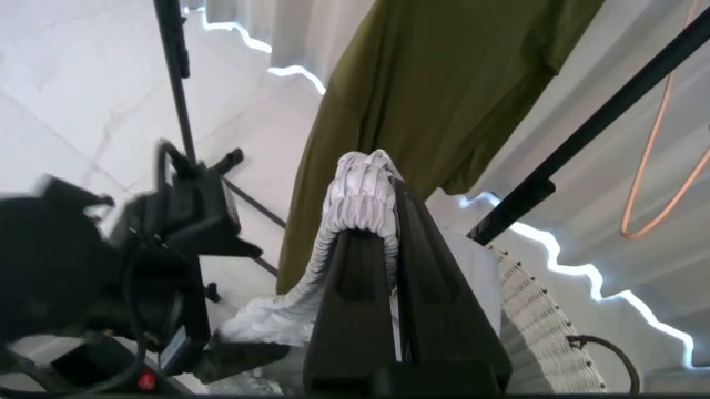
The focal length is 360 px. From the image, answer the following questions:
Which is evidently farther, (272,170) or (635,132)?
(272,170)

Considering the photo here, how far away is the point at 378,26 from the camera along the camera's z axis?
34.1cm

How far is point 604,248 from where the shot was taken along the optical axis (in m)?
1.320

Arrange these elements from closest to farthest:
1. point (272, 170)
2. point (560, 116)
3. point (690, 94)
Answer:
point (690, 94) < point (560, 116) < point (272, 170)

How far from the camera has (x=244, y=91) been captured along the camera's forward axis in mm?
1472

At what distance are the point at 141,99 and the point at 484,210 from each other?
1389 millimetres

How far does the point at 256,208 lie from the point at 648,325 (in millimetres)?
1564

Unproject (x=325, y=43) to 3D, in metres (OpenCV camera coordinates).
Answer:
(-0.112, -0.642, 1.476)

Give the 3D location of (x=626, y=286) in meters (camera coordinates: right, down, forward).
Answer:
(1.068, 0.342, 1.383)

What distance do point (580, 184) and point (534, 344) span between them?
665mm

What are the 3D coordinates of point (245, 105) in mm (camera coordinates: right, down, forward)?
(-428, -374, 1433)

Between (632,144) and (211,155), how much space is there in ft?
4.406

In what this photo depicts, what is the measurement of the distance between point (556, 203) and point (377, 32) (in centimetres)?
122.1

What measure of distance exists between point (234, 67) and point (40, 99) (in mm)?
684

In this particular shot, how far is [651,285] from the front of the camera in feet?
4.368

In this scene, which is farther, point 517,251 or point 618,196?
point 517,251

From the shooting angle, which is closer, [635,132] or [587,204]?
[635,132]

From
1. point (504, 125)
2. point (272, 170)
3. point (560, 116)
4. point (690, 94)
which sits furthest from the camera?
point (272, 170)

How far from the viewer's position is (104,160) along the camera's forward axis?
1.146m

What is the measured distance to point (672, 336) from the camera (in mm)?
1379

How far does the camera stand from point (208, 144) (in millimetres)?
1283

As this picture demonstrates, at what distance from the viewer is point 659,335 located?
1373mm

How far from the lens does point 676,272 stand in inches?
49.01
